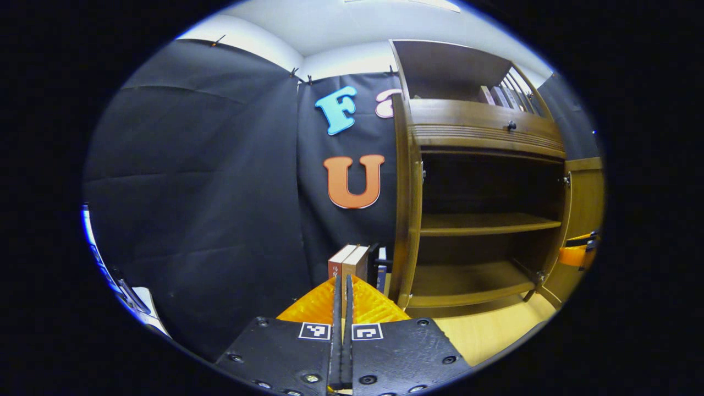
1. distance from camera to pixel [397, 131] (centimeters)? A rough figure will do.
30 centimeters
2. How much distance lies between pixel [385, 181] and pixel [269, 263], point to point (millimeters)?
708 millimeters
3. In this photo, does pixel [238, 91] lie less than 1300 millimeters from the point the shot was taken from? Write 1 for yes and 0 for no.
1
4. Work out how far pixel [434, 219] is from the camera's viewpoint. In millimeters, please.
523 millimeters
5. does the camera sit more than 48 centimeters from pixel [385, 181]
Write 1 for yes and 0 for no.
1
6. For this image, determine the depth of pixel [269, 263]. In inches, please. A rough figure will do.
28 inches
